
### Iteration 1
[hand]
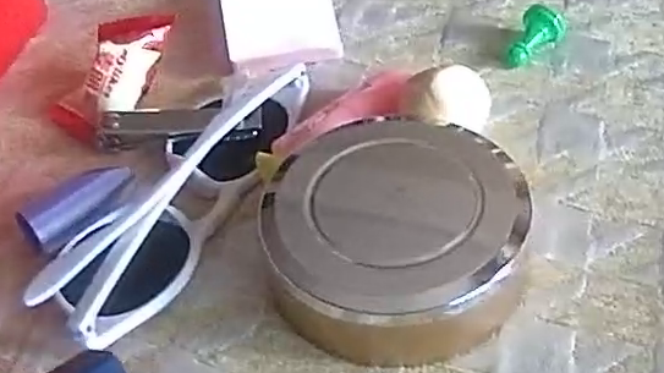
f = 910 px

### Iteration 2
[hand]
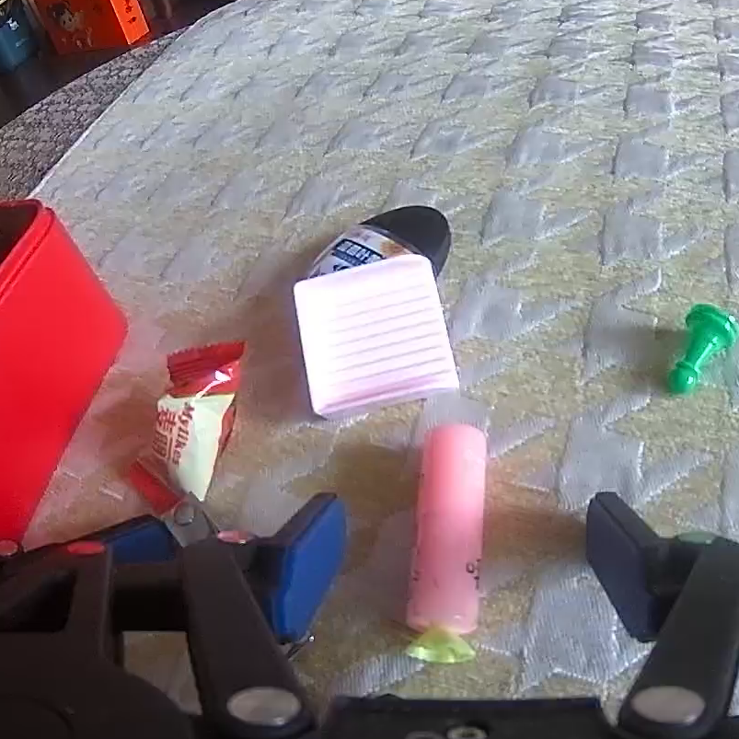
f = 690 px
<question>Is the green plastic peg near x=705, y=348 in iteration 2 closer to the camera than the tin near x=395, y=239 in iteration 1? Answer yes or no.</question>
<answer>Yes.</answer>
